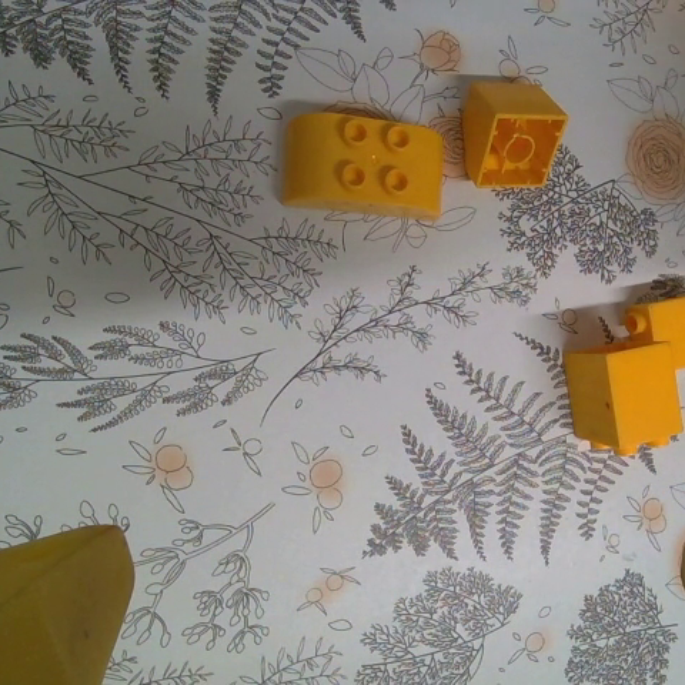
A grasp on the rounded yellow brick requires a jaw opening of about 3.5 centimetres.
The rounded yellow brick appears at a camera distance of 20.4 centimetres.
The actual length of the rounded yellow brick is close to 6.2 centimetres.
